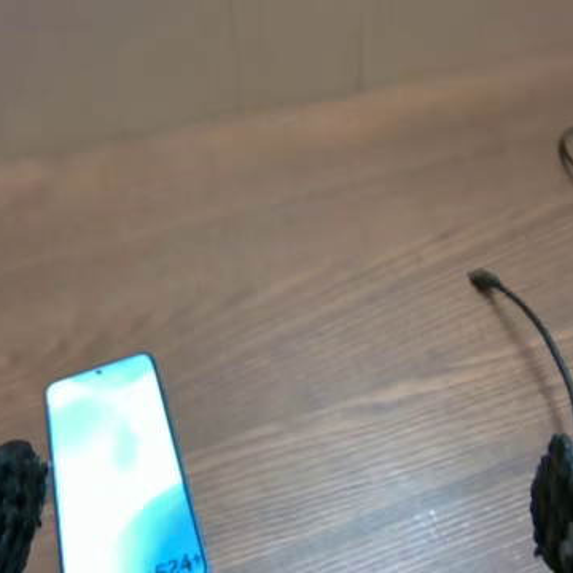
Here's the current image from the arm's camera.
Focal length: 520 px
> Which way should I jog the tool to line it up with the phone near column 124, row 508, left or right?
Left, judging by the image.
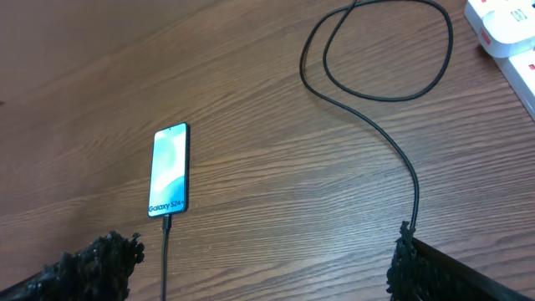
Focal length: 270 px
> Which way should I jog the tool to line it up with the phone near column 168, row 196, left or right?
Left, judging by the image.
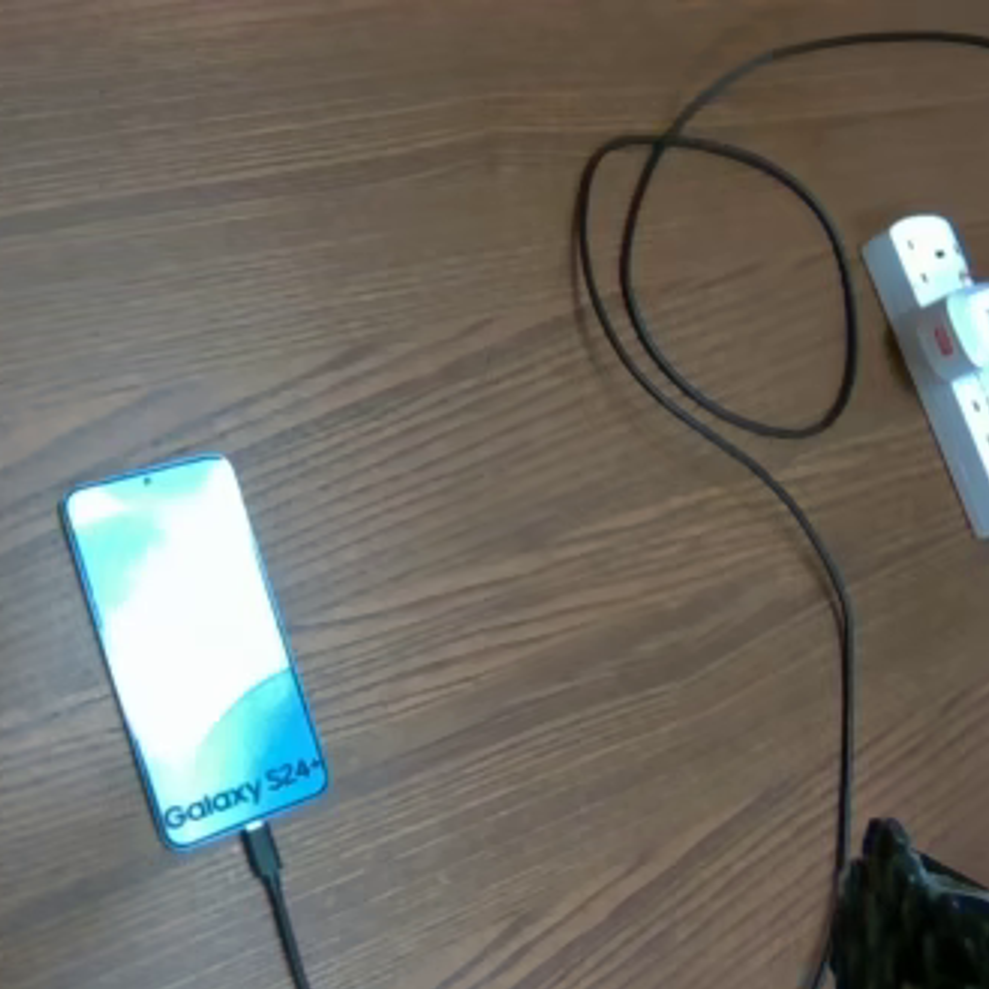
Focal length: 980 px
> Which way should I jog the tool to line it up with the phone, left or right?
Left, judging by the image.
